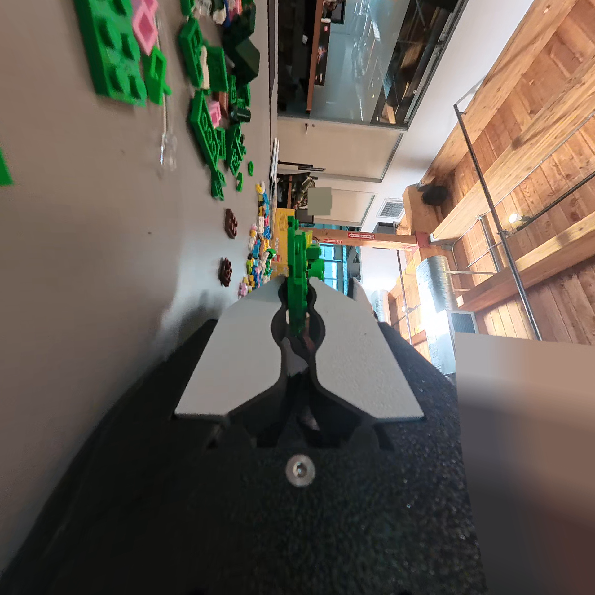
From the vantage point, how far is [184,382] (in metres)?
0.071

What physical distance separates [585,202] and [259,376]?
3.581m

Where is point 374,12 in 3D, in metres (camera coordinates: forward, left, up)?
(2.721, -0.836, 3.106)

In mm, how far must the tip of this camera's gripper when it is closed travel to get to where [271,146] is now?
469

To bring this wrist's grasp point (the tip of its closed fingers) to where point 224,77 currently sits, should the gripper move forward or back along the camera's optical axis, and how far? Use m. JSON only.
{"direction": "back", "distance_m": 0.021}

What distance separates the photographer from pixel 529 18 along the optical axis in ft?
8.546

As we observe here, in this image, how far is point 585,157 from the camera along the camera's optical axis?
7.620 feet

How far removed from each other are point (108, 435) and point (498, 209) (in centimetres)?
432.4

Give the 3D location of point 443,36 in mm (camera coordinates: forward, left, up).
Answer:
(2888, -1687, 3021)

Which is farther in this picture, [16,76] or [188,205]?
[188,205]

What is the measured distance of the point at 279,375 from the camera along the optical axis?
73 millimetres

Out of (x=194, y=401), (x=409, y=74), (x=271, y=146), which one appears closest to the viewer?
(x=194, y=401)

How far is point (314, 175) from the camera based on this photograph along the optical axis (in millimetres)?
4600

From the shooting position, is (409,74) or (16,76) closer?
(16,76)

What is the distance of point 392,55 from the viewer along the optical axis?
9.987ft

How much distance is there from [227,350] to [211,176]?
0.370ft

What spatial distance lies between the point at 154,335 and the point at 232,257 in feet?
0.439

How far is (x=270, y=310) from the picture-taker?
10.0 centimetres

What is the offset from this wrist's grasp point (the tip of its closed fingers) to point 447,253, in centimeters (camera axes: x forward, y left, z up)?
(394.6, -246.5, 71.4)

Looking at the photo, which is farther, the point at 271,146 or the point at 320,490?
the point at 271,146

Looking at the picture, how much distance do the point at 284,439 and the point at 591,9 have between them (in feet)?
14.861

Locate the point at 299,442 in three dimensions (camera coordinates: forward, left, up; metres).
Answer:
(0.222, -0.002, -0.129)

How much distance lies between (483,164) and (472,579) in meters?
4.800

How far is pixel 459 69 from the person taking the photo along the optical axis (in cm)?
308.2

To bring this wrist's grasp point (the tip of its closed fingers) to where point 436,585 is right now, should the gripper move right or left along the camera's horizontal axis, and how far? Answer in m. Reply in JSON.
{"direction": "right", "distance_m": 0.020}

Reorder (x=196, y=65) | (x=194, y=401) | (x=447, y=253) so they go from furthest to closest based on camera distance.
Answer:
(x=447, y=253) > (x=196, y=65) > (x=194, y=401)

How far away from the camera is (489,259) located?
335.6 cm
